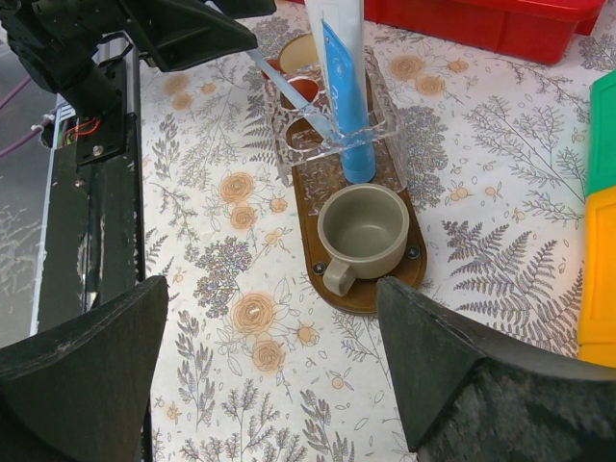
<question>Distance of pixel x=251, y=155 from the lens? Answer in centimeters. Roughly is fine. Write numbers in words.</question>
<answer>Forty-seven centimetres</answer>
<question>What is the depth value of pixel x=514, y=110? Answer in centimeters. Roughly is fine. Write numbers in words.</question>
<answer>Forty-three centimetres</answer>
<question>Find out if pixel x=41, y=278 is farther than 20 centimetres from the camera</question>
<answer>Yes</answer>
<question>For this image, determine the depth of pixel x=593, y=217. Answer in centimeters. Roughly is fine. Write numbers in words.</question>
<answer>Thirty-three centimetres</answer>
<question>Using depth, how far is pixel x=514, y=110 from pixel x=327, y=308? Answer in centimeters. Roughly is fine. Write numbers in words.</question>
<answer>Twenty-seven centimetres</answer>
